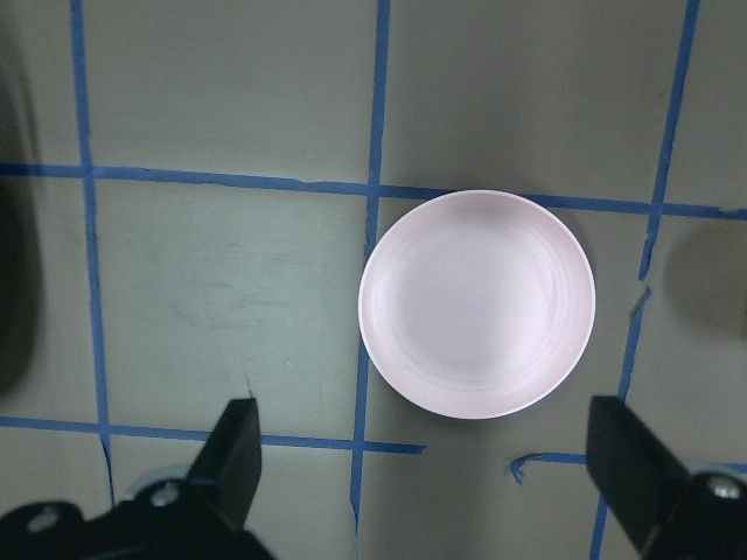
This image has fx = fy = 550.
How far to go forward till I'm level with the plate seen at (475, 296), in inches? A rough figure will do. Write numbers in words.
Twelve inches.
Is the plate seen at (475, 296) left or right of the robot hand?
Right.
